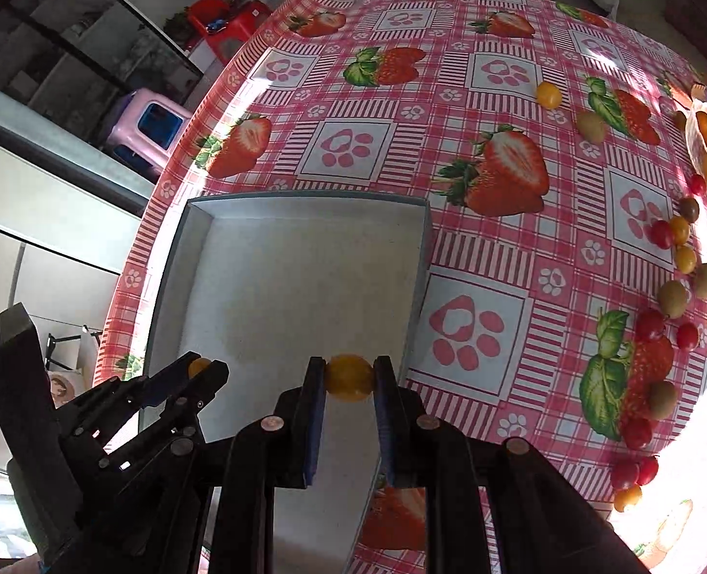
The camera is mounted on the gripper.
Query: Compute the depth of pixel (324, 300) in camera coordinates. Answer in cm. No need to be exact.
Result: Around 20 cm
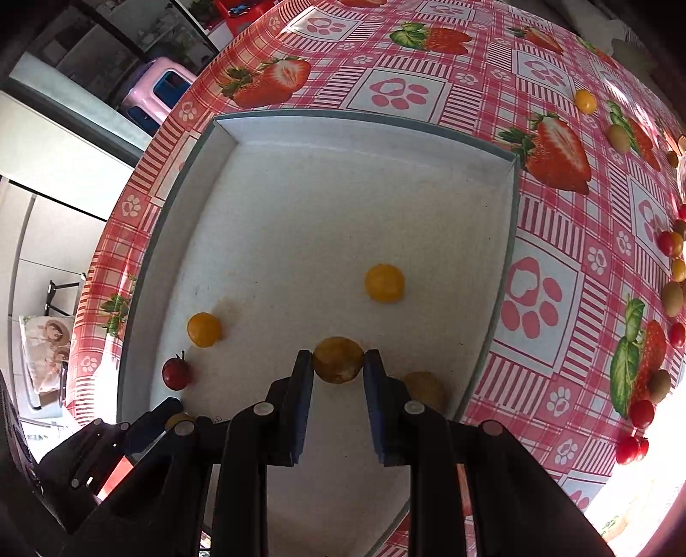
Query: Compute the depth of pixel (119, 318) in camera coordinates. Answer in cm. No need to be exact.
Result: Around 18 cm
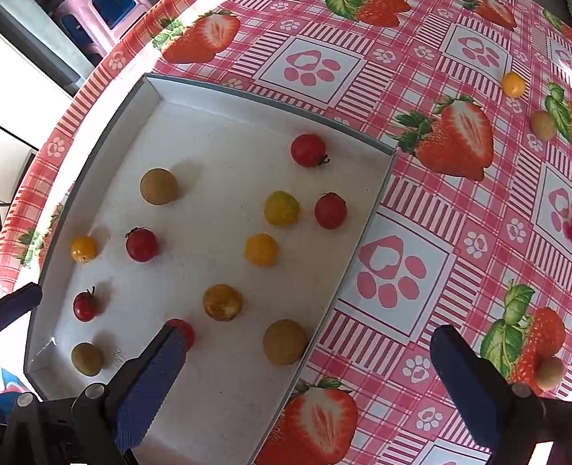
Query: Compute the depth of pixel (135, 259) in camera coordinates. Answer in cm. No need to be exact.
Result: Around 18 cm
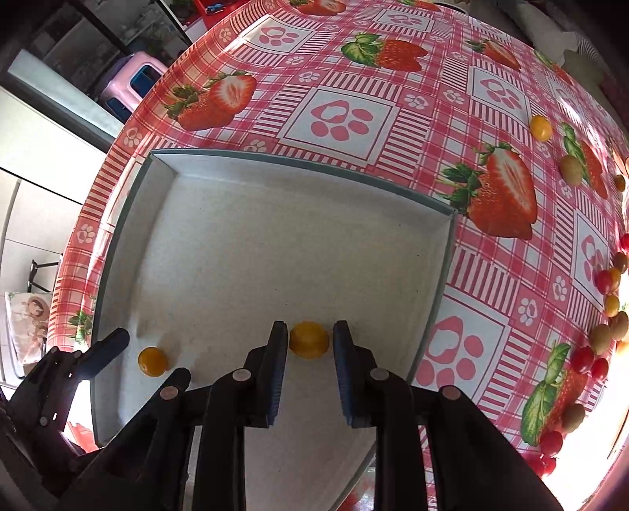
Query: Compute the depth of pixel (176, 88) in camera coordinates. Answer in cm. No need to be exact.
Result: Around 15 cm
